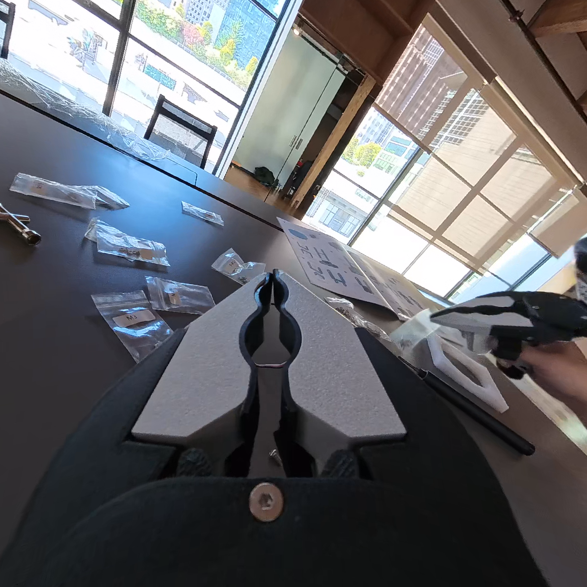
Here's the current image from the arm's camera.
<question>Give me the difference in range between the surface at (585, 290) and the surface at (417, 514), the first being farther. (Unit: m) Reply in plain English.</question>
<answer>The gap is 0.30 m.</answer>
<question>How far away from the viewer does the surface at (506, 83) sit? (Unit: m) Reply in plain English.</question>
<answer>The surface at (506, 83) sits about 3.29 m away.</answer>
<question>So how far away from us is the surface at (100, 36) in this picture? (Unit: m) Reply in plain English.</question>
<answer>2.55 m.</answer>
